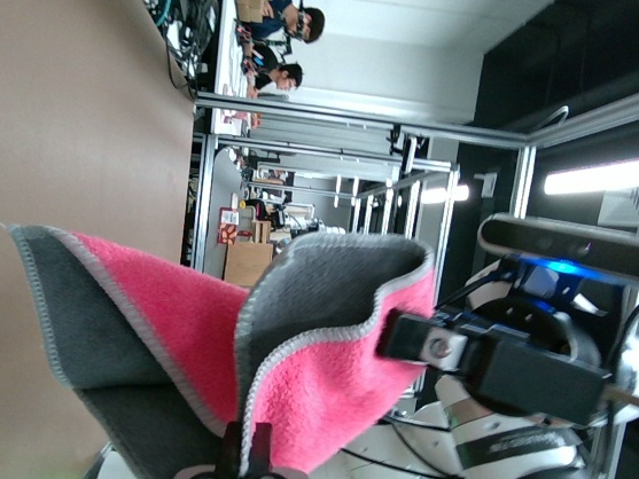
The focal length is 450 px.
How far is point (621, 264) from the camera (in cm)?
23.8
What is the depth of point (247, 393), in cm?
15.7
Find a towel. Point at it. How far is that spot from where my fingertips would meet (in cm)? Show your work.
Where the fingertips would meet: at (248, 447), depth ≈ 16.4 cm
Towel: at (172, 354), depth ≈ 18.6 cm
Forward = object depth − fingertip depth = 18.6 − 16.4 = 2.2 cm
Right of the fingertips ≈ -3.3 cm
Down from the fingertips ≈ -3.1 cm
Total distance = √(forward² + right² + down²) = √(2.2² + (-3.3)² + (-3.1)²) = 5.0 cm
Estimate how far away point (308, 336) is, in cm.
16.3
